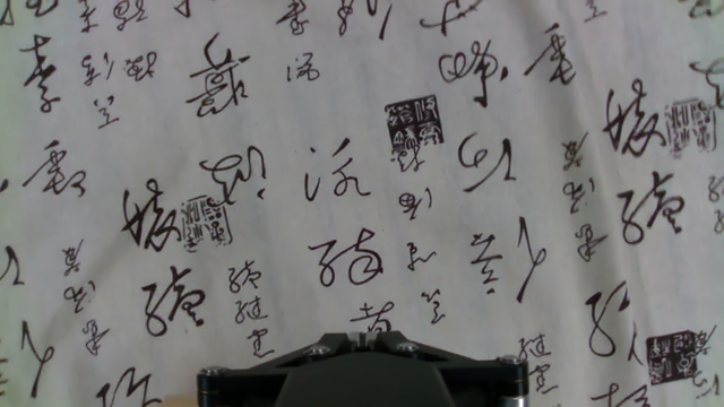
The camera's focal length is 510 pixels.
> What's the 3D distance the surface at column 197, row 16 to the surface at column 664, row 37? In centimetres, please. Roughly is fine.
27 cm
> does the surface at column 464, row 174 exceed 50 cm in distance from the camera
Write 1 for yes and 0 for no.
0
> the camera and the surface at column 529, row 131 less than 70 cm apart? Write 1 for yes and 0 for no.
1
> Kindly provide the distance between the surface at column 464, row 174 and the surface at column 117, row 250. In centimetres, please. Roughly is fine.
21 cm
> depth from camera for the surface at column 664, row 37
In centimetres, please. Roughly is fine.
29 cm
